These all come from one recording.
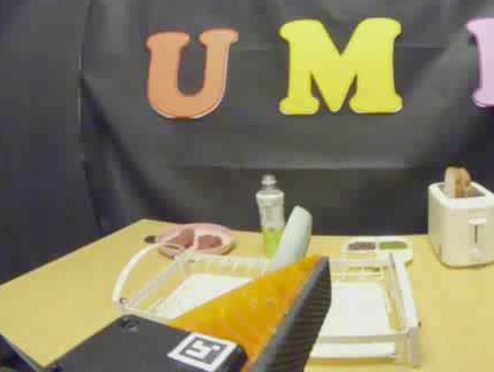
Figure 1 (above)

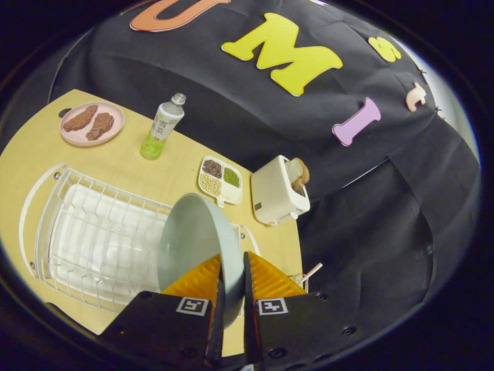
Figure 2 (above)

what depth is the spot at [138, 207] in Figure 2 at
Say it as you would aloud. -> Thirteen inches
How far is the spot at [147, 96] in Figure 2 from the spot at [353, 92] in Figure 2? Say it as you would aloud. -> Thirty-four inches
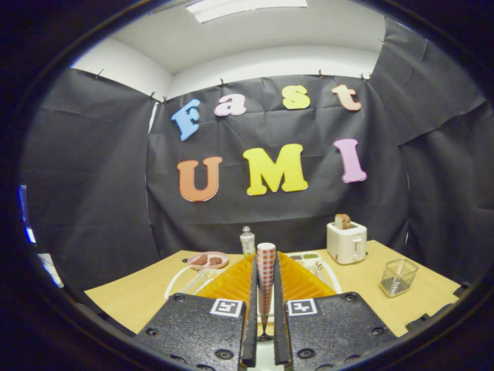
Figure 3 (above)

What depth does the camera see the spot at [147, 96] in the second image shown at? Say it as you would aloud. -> Eighteen inches
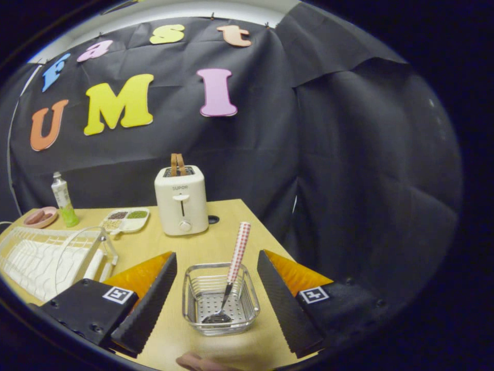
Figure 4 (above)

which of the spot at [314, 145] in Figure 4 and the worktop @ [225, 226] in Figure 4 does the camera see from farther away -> The spot at [314, 145] in Figure 4
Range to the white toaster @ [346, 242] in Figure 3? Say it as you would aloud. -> Twenty-one inches
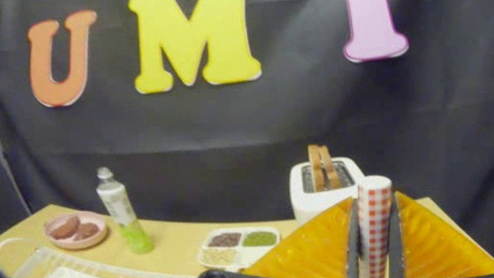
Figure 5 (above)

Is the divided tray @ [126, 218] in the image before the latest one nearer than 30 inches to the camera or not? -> Yep
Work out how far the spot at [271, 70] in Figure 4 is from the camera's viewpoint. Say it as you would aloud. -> Twenty-eight inches
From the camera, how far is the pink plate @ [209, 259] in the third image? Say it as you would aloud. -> Thirty inches
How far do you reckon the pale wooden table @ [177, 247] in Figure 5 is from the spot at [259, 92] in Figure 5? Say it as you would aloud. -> Nineteen inches
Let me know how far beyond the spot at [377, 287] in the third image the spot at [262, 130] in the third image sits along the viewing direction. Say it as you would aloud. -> Twenty-nine inches
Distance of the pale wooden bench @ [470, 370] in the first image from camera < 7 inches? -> Nope
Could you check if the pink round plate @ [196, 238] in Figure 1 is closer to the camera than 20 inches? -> Nope
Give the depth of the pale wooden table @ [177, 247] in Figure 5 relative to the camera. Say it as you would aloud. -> Twenty-six inches
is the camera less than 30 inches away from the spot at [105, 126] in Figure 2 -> Yep
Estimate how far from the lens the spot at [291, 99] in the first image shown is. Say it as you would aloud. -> Forty-one inches
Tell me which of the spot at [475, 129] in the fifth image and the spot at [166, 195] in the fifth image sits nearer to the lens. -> The spot at [475, 129] in the fifth image
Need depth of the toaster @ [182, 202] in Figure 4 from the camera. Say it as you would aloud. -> Fourteen inches
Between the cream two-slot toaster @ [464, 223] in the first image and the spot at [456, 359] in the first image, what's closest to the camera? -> The spot at [456, 359] in the first image
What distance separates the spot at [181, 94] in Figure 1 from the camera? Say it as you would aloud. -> Forty-five inches
